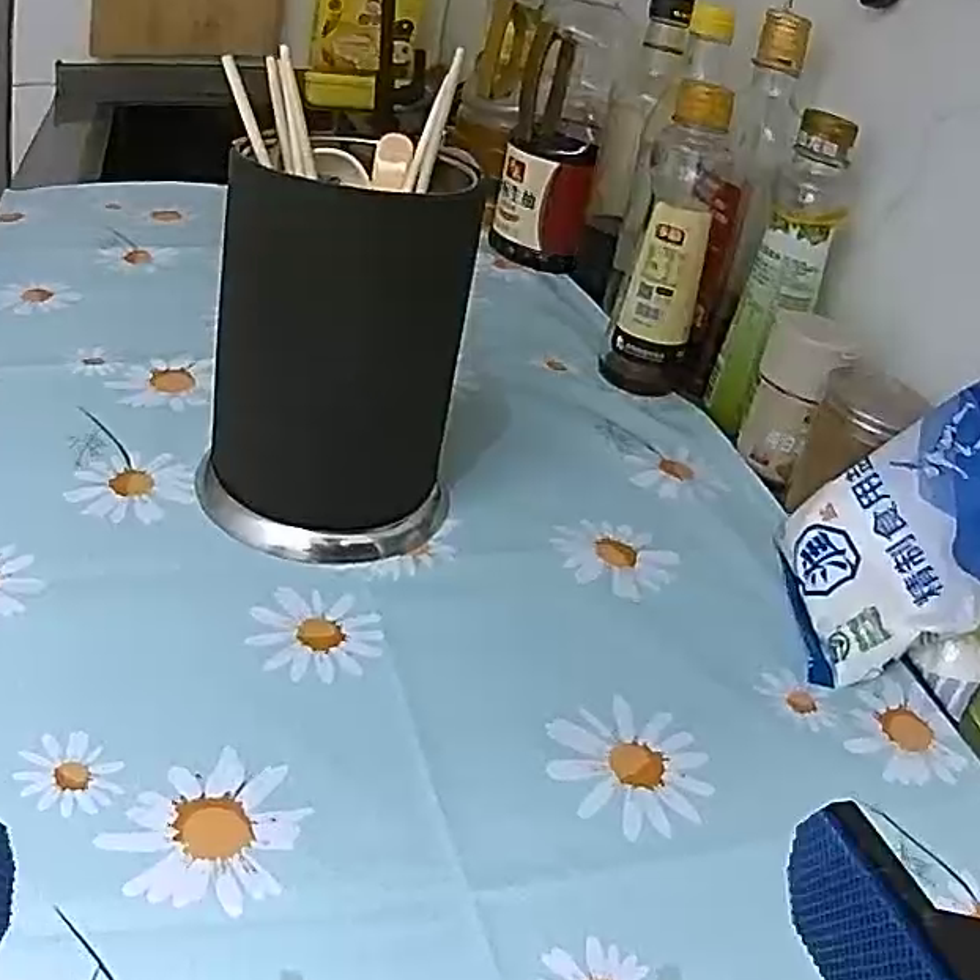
Suppose the packet at 906,547 gets nudged to the left in the picture; would it end up more centred? Format: JSON
Answer: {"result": "yes"}
If a curtain were drawn across the photo starting from the left edge, would the packet at 906,547 be hidden before the centre is? Format: JSON
Answer: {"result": "no"}
